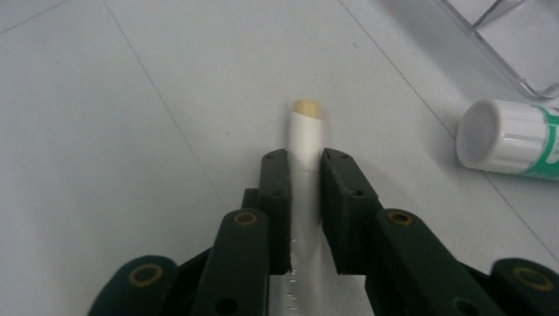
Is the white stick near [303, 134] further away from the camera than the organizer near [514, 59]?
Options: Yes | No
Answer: No
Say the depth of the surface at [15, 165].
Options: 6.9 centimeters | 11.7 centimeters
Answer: 11.7 centimeters
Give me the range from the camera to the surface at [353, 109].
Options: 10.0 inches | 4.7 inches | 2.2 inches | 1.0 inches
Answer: 4.7 inches
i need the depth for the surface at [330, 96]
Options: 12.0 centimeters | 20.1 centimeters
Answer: 12.0 centimeters
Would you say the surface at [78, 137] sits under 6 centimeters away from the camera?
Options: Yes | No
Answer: No
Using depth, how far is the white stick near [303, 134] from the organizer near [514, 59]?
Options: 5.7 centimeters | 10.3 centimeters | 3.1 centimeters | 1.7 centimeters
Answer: 10.3 centimeters
